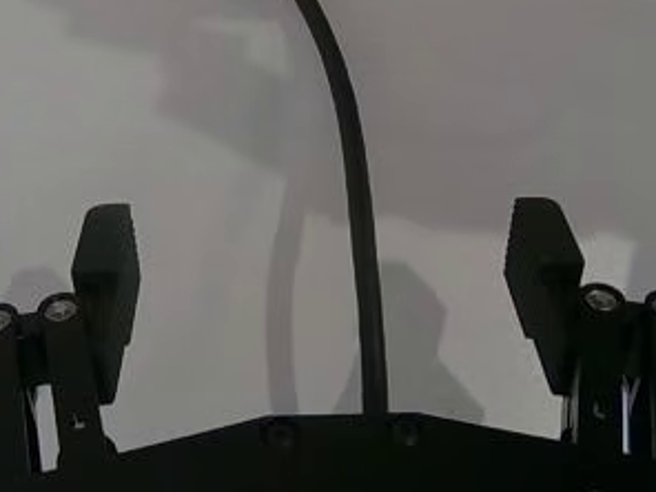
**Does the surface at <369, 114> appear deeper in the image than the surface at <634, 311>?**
yep

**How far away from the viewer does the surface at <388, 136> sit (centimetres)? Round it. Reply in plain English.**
The surface at <388, 136> lies at roughly 23 centimeters from the camera.

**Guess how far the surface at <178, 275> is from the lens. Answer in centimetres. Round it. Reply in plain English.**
The camera's distance to the surface at <178, 275> comes out to 20 centimeters.

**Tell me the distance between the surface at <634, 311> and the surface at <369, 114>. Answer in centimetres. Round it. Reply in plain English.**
Measured point to point, the surface at <634, 311> and the surface at <369, 114> are 10 centimeters apart.

